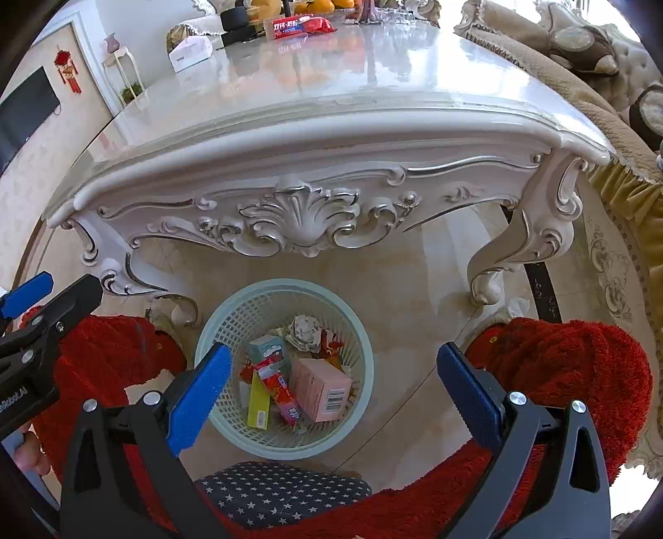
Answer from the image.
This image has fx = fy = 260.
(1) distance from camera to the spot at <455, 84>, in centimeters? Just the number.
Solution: 15.1
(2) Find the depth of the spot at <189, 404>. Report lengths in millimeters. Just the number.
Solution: 64
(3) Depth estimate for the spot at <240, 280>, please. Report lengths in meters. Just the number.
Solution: 0.632
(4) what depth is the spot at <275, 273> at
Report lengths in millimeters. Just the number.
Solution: 632
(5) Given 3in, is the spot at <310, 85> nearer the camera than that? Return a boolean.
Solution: false
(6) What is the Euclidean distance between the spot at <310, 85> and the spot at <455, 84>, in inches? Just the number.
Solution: 4.7
